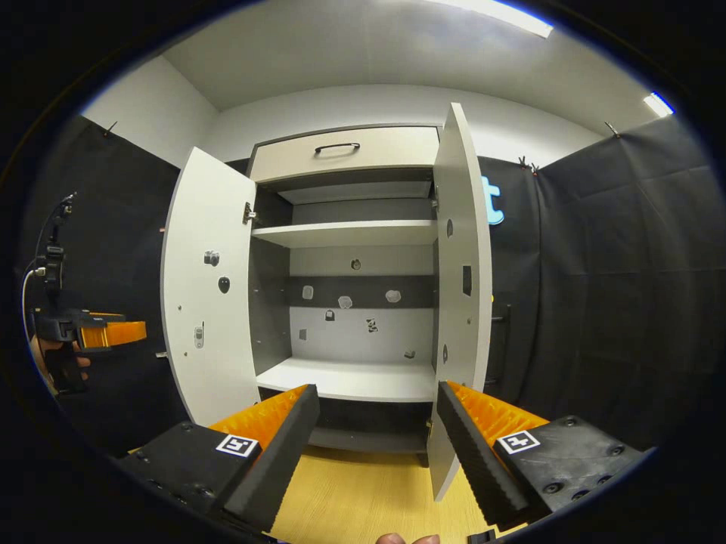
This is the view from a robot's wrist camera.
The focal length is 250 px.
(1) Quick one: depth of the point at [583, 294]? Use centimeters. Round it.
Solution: 61 centimeters
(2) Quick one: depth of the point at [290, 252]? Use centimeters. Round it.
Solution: 71 centimeters
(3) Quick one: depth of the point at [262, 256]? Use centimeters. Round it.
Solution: 54 centimeters
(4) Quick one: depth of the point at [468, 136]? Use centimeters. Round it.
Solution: 20 centimeters
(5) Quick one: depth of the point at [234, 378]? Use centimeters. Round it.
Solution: 38 centimeters
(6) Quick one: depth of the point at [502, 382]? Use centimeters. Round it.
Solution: 82 centimeters
